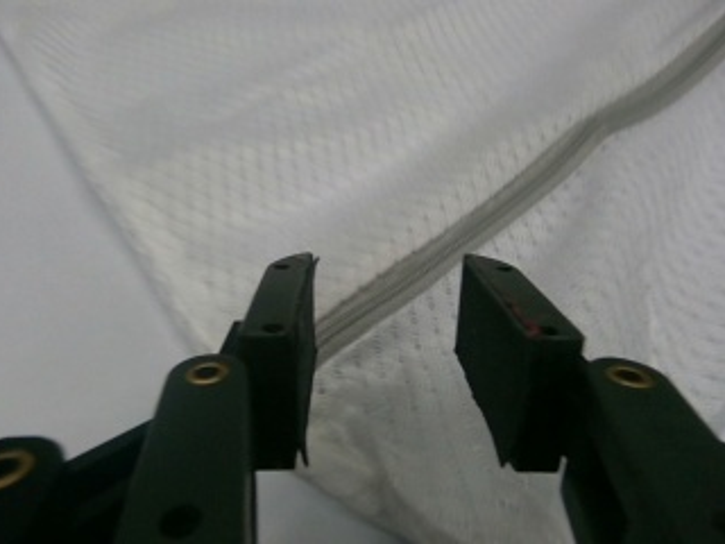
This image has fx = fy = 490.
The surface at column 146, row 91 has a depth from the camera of 0.206 m.
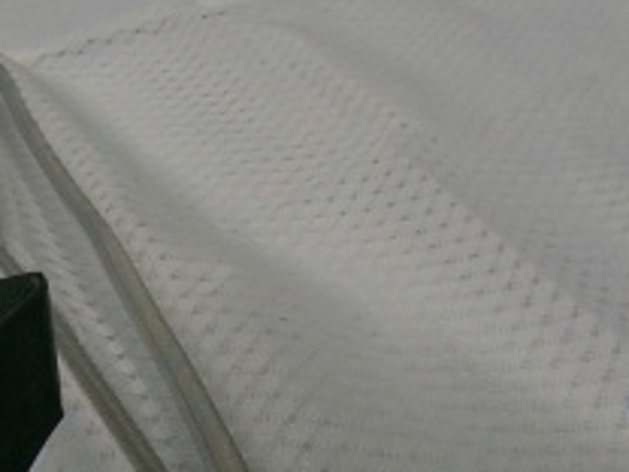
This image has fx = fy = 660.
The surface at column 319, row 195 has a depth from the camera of 0.214 m.
